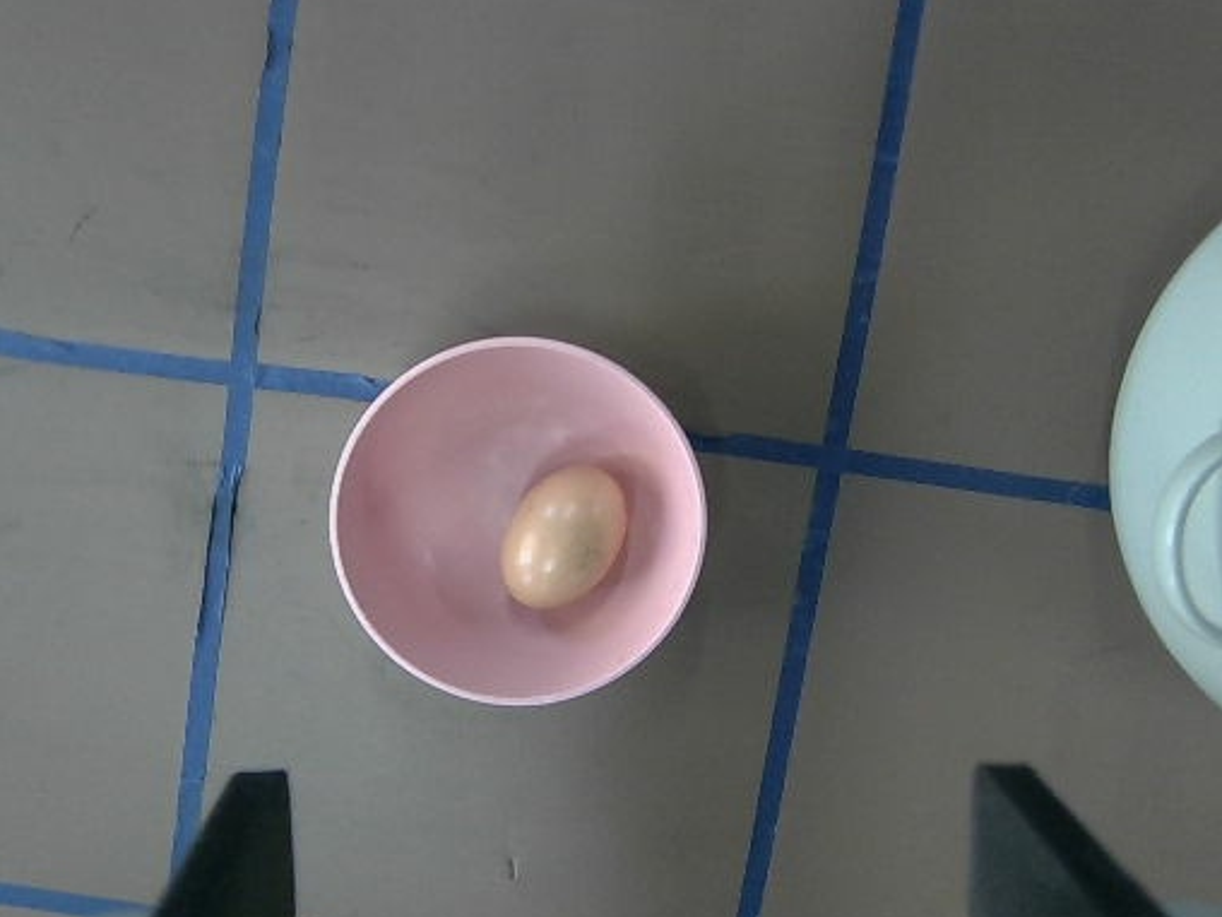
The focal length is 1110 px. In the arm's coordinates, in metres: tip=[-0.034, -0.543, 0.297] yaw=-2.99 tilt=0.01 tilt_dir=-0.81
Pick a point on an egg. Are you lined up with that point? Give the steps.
Egg: pixel (566, 535)
Where the gripper would land: (576, 482)
Error right in the image ≈ -0.004 m
Error up in the image ≈ -0.019 m
Image right, in the arm's axes = (cos(yaw), sin(yaw)) = (cos(-2.99), sin(-2.99)) = (-0.989, -0.151)
Image up, in the arm's axes = (-sin(yaw), cos(yaw)) = (0.151, -0.989)
Move = error right × image right + error up × image up = -0.004 × (-0.989, -0.151) + (-0.019) × (0.151, -0.989) = (0.001, 0.019) m
Target = tip + move = (-0.034, -0.543) + (0.001, 0.019) = (-0.033, -0.524) m
Length of the move = √(0.001² + 0.019²) = 0.019 m
Lined up (within 0.02 m)? 0.019 < 0.02, so yes
